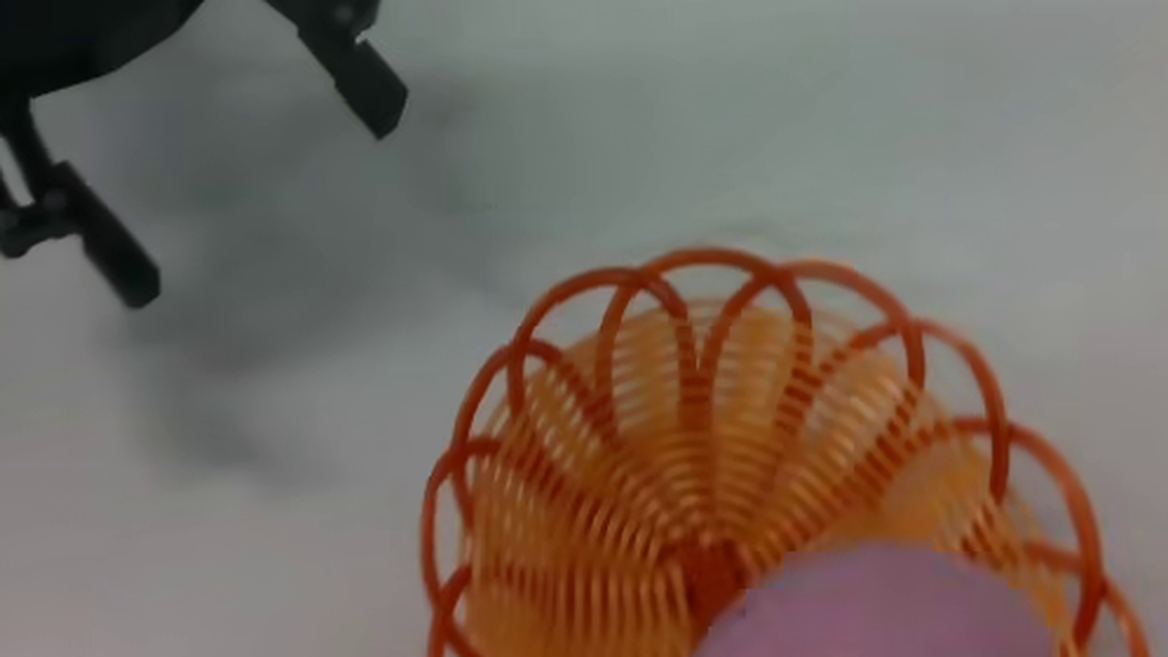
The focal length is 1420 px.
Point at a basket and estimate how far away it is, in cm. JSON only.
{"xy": [655, 461], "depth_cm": 31.0}
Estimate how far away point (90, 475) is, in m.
0.323
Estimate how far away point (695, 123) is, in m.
0.387
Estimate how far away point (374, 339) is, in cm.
34.5
